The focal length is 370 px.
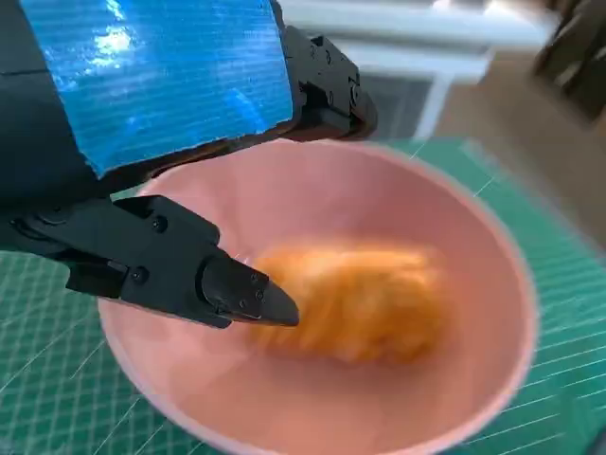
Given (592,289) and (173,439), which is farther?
(592,289)

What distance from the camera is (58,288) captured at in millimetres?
258

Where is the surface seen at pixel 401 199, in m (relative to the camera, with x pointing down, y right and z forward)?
(-0.019, 0.063, 0.233)

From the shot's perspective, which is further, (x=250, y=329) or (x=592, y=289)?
(x=592, y=289)

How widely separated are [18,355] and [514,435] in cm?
29.6

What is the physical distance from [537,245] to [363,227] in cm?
20.4

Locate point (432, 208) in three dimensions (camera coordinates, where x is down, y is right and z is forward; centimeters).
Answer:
(-1.3, 7.8, 22.2)

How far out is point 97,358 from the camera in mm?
224

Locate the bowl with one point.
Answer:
(483, 275)

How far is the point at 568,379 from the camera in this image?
0.790ft

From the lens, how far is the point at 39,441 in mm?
188

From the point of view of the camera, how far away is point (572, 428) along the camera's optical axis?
0.217 metres

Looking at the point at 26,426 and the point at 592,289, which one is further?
the point at 592,289

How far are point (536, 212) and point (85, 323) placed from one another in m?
0.417

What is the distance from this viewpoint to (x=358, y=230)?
0.249 metres

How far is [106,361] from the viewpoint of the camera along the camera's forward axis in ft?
0.733

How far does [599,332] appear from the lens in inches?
10.60

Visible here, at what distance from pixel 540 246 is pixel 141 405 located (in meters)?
0.350
